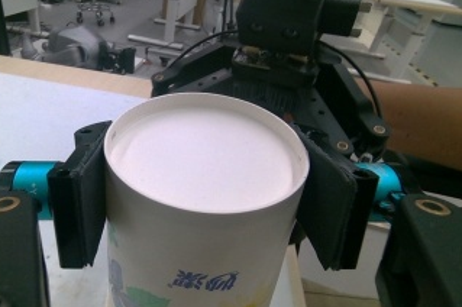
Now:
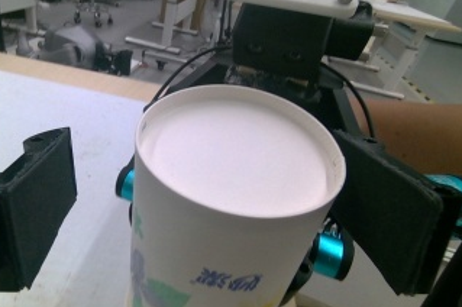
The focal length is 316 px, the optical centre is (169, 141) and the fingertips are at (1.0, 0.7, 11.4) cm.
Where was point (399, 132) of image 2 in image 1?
[402, 112]
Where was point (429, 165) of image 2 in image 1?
[431, 145]
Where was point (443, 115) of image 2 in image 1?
[446, 97]
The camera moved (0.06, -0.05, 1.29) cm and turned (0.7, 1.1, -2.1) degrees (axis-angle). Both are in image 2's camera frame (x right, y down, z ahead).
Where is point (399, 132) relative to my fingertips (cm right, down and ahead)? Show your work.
In image 1: (402, 112)
Lens distortion: small
Without the rotation = (402, 112) rotated by (-0.7, -1.1, 2.1) degrees = (393, 125)
Shift in y = 125 − 132 = -7 px, too small to triangulate
Estimated depth ≈ 25.8 cm
Right of the camera ≈ 19.0 cm
Down from the camera ≈ -0.8 cm
Offset = (right, down, depth) − fingertips = (19.0, -0.8, 25.8) − (1.0, 0.7, 11.4) = (18.0, -1.5, 14.4) cm
Would closing now pinch that exact spot? no
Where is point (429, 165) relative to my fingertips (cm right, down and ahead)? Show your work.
In image 1: (431, 145)
Lens distortion: small
Without the rotation = (431, 145) rotated by (-0.7, -1.1, 2.1) degrees = (421, 158)
Shift in x = 421 − 429 = -8 px, too small to triangulate
Estimated depth ≈ 25.6 cm
Right of the camera ≈ 21.3 cm
Down from the camera ≈ 2.0 cm
Offset = (right, down, depth) − fingertips = (21.3, 2.0, 25.6) − (1.0, 0.7, 11.4) = (20.3, 1.3, 14.2) cm
Would closing now pinch that exact spot? no
